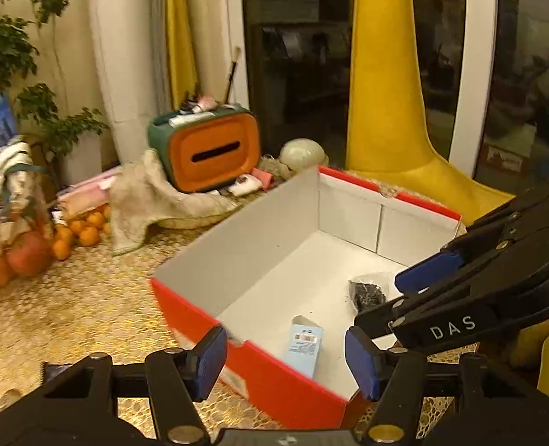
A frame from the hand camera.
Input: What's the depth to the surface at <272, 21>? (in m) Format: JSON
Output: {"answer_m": 1.70}
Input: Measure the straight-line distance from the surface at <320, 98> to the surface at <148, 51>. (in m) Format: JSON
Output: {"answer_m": 1.44}
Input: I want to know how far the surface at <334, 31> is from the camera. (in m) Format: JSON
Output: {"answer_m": 2.14}
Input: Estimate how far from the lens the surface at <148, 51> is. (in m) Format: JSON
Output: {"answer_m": 1.44}
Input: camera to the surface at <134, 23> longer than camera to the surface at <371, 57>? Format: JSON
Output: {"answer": true}
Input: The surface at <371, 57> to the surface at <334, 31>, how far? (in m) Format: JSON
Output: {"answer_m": 1.88}
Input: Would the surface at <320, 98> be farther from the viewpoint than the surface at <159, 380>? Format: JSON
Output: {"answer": true}
